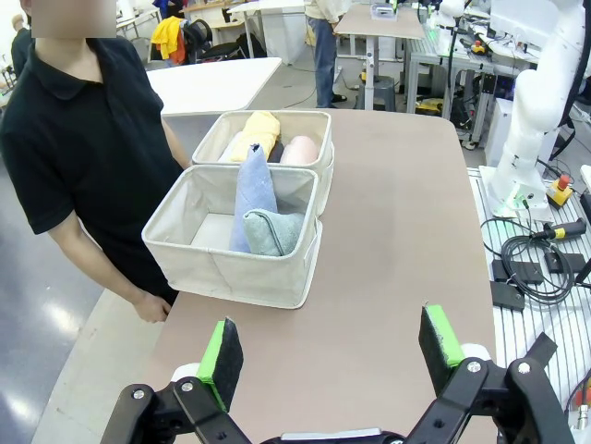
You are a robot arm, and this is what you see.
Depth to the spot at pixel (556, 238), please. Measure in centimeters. 74.5 cm
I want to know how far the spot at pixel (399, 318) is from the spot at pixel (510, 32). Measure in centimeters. 225.8 cm
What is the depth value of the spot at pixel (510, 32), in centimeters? 165.7 cm
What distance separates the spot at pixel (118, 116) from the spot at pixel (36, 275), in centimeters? 200.0 cm
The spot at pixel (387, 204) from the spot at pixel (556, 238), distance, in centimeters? 54.6 cm
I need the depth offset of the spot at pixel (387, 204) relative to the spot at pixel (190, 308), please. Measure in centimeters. 14.2 cm
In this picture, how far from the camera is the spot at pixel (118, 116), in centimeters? 57.0 cm
